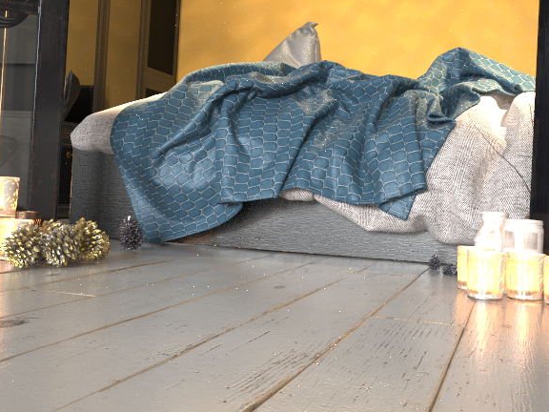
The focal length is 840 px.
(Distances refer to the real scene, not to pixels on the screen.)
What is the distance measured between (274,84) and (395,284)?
3.20 feet

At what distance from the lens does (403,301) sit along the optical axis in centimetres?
165

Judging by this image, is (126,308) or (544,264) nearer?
(126,308)

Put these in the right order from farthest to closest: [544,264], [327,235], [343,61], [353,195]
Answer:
[343,61]
[327,235]
[353,195]
[544,264]

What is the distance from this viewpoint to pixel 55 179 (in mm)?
2325

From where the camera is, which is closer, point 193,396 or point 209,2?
point 193,396

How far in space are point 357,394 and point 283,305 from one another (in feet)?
2.04

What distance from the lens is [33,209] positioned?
7.55 ft

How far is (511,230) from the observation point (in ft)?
6.10

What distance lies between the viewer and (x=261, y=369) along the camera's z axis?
98 cm

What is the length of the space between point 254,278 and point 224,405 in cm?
111

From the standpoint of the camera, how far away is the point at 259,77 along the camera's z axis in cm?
270

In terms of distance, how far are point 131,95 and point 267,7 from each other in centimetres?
103

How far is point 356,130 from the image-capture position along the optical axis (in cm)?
258

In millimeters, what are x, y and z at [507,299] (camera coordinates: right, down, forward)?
(486, 195, 1783)

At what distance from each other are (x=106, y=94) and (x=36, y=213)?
2.10 m

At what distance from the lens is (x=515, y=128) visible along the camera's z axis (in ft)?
8.38

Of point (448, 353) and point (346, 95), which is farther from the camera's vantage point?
point (346, 95)

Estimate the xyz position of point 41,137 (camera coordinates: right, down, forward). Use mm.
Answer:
(-641, -187, 2300)

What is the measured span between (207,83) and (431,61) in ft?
7.00

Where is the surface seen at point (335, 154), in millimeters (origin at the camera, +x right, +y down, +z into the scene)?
(183, -156, 2518)

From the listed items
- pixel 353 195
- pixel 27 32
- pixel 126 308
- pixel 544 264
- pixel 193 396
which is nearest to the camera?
pixel 193 396

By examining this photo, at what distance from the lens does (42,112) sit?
7.54 ft
